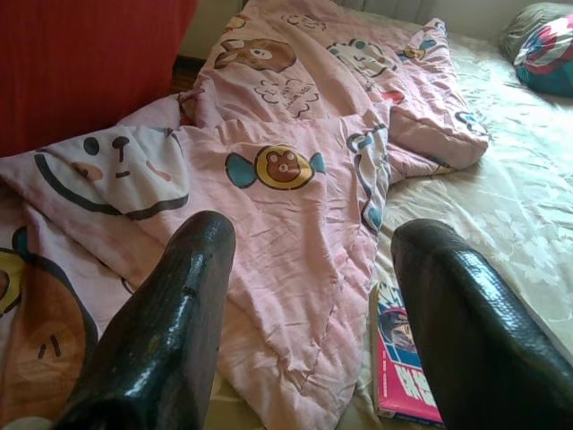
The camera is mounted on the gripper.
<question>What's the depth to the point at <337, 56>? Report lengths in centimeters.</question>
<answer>95.5 centimeters</answer>
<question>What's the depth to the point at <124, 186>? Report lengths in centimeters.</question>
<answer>37.6 centimeters</answer>
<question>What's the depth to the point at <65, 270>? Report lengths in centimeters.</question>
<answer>32.9 centimeters</answer>
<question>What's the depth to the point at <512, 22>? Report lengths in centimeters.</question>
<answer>125.6 centimeters</answer>
